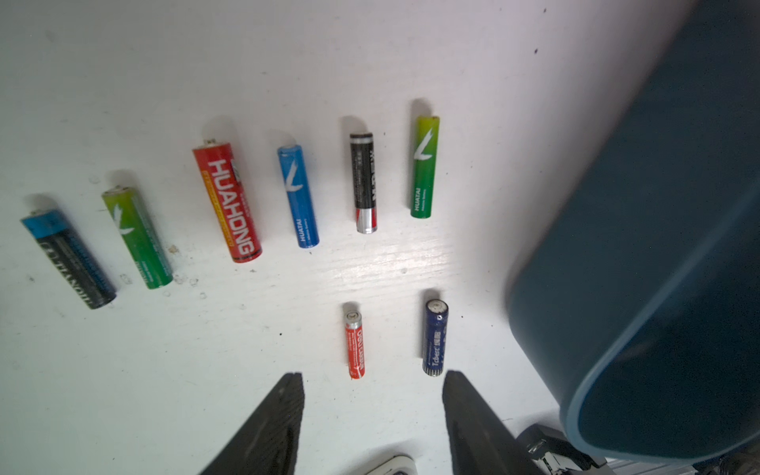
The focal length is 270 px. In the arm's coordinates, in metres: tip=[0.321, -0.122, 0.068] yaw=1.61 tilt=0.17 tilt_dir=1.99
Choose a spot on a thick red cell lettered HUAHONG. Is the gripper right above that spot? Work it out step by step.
Thick red cell lettered HUAHONG: pixel (227, 201)
Spot straight below the gripper: (360, 286)
Offset right in the image ≈ -0.054 m
Offset up in the image ≈ 0.053 m
Image right, in the arm's axes = (cos(yaw), sin(yaw)) = (cos(1.61), sin(1.61)) = (-0.039, 0.999)
Image up, in the arm's axes = (-sin(yaw), cos(yaw)) = (-0.999, -0.039)
Move = offset right × image right + offset up × image up = -0.054 × (-0.039, 0.999) + 0.053 × (-0.999, -0.039) = (-0.051, -0.056) m
Target = tip + move = (0.321, -0.122) + (-0.051, -0.056) = (0.270, -0.178) m
Distance to move = √((-0.051)² + (-0.056)²) = 0.076 m
Lined up (within 0.02 m)? 0.076 ≥ 0.02, so no
